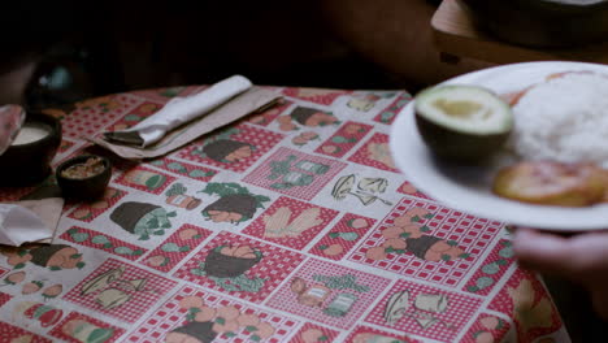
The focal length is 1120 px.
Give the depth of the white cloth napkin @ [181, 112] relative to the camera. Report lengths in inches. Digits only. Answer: 58.0
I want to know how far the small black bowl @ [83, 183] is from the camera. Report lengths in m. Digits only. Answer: 1.318
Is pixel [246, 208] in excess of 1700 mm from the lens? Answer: Nope
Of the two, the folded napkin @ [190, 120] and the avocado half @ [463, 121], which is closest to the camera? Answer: avocado half
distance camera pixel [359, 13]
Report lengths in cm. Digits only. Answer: 194.0
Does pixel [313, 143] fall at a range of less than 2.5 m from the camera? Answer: Yep
